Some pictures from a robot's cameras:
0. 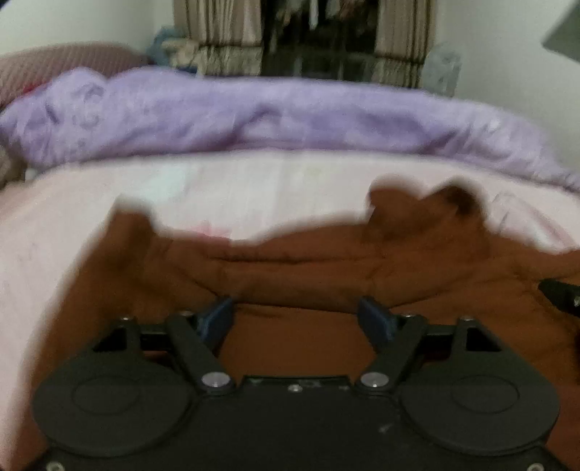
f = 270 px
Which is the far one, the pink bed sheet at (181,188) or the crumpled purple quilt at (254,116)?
crumpled purple quilt
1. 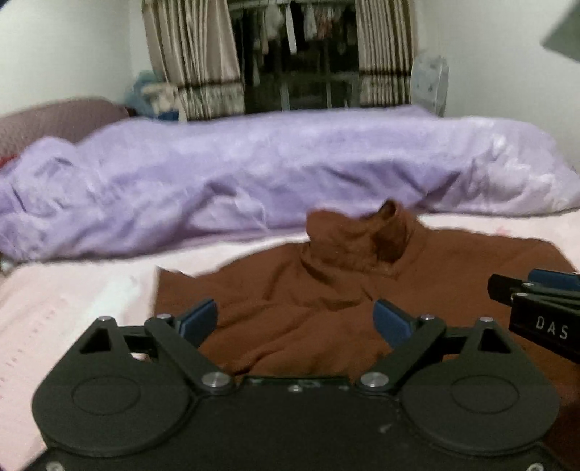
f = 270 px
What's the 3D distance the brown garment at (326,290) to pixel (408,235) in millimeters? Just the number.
128
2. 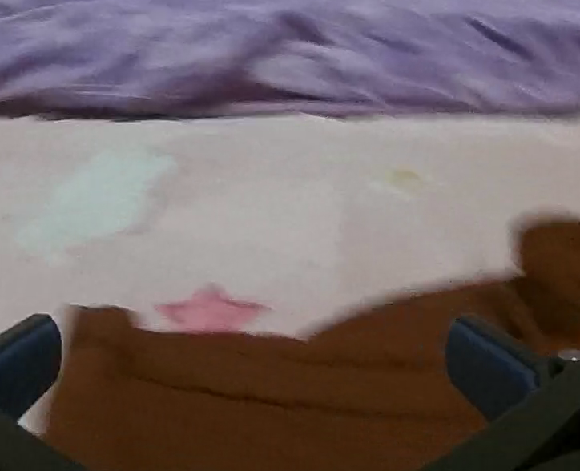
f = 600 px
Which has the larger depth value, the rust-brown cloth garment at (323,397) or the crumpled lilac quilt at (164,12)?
crumpled lilac quilt
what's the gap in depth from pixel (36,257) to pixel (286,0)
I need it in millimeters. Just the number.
264
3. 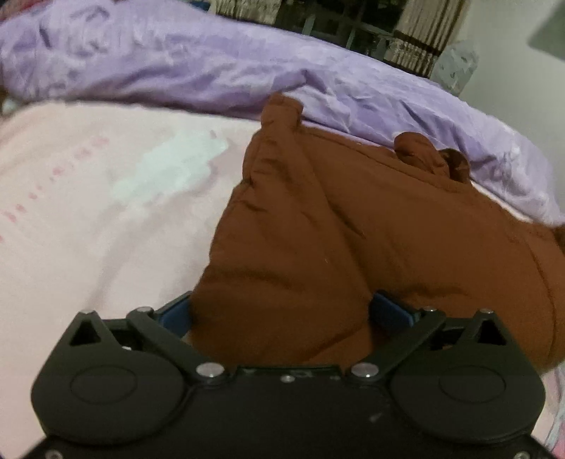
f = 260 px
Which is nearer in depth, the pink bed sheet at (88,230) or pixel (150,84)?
pink bed sheet at (88,230)
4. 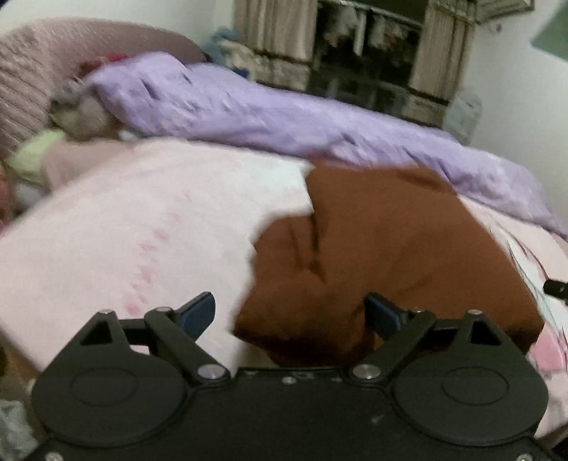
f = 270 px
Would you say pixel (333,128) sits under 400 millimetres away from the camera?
Nope.
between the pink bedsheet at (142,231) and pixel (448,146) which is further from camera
pixel (448,146)
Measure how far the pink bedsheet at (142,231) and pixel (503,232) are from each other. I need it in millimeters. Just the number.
768
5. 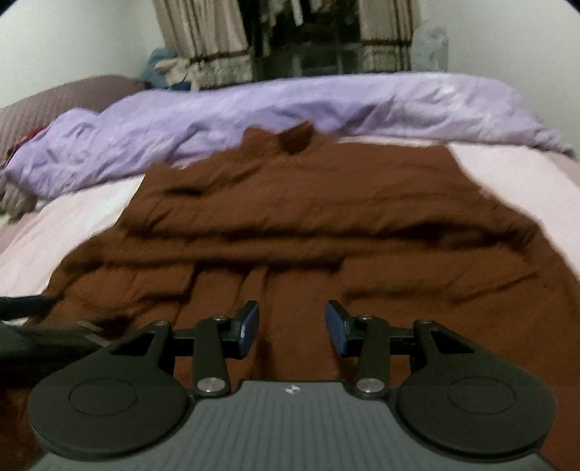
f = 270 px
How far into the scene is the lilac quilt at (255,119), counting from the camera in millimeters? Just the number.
547
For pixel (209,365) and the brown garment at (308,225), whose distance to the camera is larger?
brown garment at (308,225)
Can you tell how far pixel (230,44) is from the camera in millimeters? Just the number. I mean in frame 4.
2040
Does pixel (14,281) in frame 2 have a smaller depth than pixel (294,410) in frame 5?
Nope.
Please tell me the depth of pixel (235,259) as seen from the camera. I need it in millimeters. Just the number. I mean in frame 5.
226
